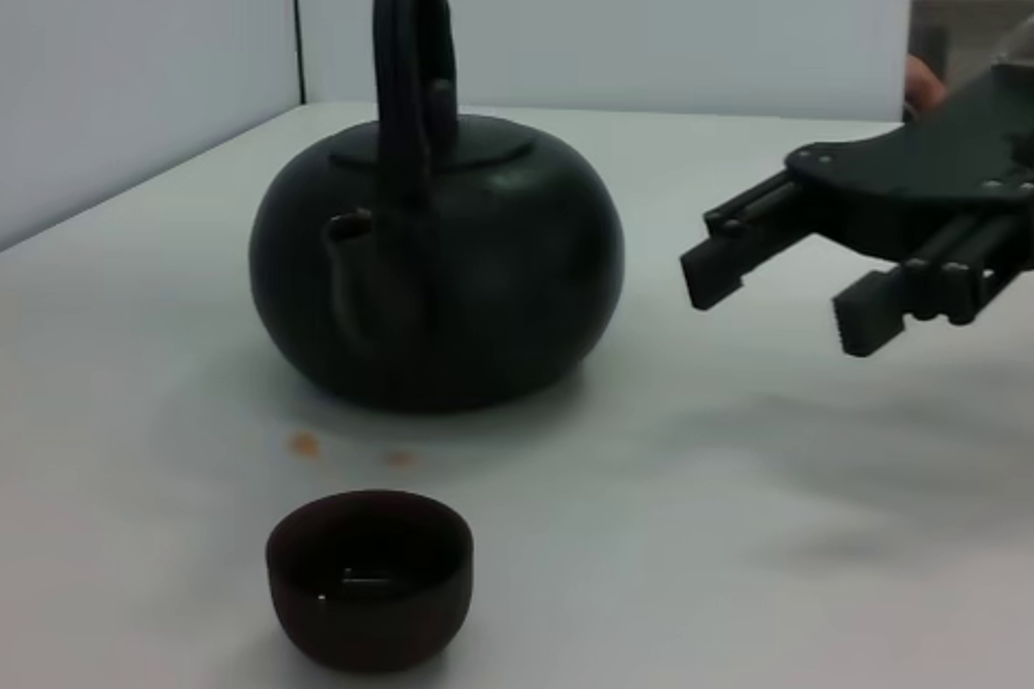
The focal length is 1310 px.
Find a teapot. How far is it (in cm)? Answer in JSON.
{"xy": [440, 250], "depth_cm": 41.7}
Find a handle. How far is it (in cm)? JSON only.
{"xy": [412, 29], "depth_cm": 42.1}
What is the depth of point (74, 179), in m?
0.725
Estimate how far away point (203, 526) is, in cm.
39.5
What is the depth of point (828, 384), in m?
0.462
